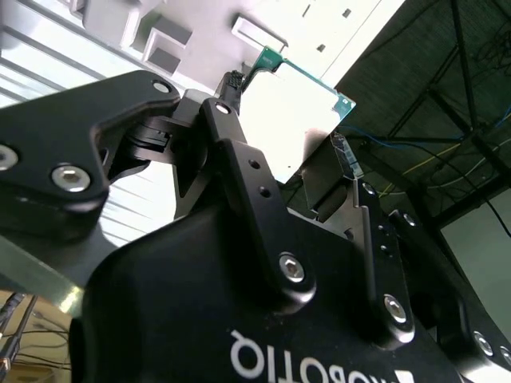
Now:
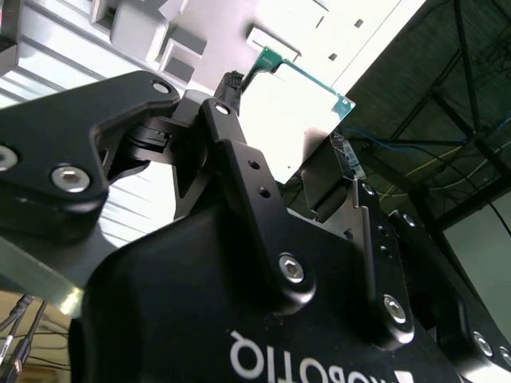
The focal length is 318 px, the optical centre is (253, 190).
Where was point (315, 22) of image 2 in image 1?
[302, 11]
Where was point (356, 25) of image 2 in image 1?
[344, 14]
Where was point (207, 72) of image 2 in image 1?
[193, 63]
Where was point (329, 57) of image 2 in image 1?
[317, 48]
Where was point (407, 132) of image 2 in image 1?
[404, 129]
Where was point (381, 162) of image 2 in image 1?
[378, 160]
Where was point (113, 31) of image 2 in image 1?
[86, 15]
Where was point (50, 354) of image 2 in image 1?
[45, 353]
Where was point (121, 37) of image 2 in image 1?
[94, 21]
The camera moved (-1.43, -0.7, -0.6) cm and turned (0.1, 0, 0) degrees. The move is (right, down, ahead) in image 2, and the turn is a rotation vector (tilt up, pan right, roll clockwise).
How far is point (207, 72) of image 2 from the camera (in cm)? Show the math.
Match in image 1: (193, 63)
Lens distortion: small
Without the rotation = (193, 63) rotated by (-0.1, 0, 0) degrees = (193, 64)
Shift in x = 193 - 207 = -14 px
Pixels from centre = 193 - 253 = -60 px
Depth = (focal length × move right - pixels from centre × move ahead) / shift = (318 × (-1.43) - (-60) × (-0.6)) / (-14) = (-454.74 - 36) / (-14) = -490.74 / (-14) = 35.1 cm
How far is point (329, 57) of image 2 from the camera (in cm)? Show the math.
Match in image 1: (317, 48)
Lens distortion: small
Without the rotation = (317, 48) rotated by (-0.1, 0, 0) degrees = (317, 49)
Shift in x = 317 - 329 = -12 px
Pixels from centre = 317 - 253 = 64 px
Depth = (focal length × move right - pixels from centre × move ahead) / shift = (318 × (-1.43) - 64 × (-0.6)) / (-12) = (-454.74 - (-38.4)) / (-12) = -416.34 / (-12) = 34.7 cm
